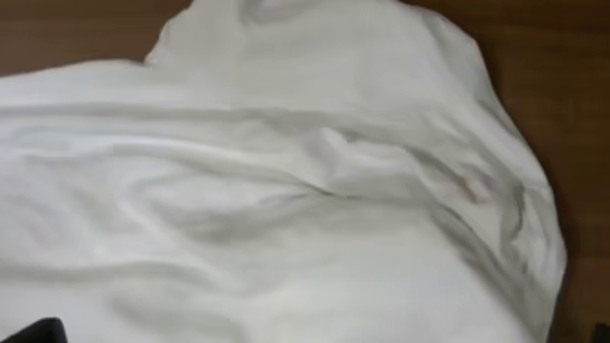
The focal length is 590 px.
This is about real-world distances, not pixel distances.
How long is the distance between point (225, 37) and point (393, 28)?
0.098m

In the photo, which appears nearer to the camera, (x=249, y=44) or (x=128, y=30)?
(x=249, y=44)

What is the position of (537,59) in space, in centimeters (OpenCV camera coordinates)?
(12.8, -6.2, 31.5)

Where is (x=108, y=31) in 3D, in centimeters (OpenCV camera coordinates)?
(-12.8, -9.1, 38.9)

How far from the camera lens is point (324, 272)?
0.321 m

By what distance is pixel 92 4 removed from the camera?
1.302 feet

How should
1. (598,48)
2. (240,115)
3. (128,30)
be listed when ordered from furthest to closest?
(128,30), (240,115), (598,48)

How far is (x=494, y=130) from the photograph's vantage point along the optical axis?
12.11 inches

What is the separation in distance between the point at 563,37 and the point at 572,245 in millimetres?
113

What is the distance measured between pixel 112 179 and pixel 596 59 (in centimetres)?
28.8

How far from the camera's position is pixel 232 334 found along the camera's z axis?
33.2cm

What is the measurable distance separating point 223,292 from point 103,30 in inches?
7.47

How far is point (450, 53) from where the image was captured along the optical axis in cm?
31.4

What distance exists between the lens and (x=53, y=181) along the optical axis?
379 mm

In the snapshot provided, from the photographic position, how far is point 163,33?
0.363 metres

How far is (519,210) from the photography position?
30.0 cm

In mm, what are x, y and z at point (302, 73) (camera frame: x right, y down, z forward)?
(-1, -56, 335)

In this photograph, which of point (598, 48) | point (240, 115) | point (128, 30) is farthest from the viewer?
point (128, 30)

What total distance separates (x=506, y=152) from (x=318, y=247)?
0.112 meters

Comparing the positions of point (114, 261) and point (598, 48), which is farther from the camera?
point (114, 261)

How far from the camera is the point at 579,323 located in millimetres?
290

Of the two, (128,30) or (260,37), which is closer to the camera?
(260,37)

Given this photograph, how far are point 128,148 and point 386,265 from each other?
0.567 ft
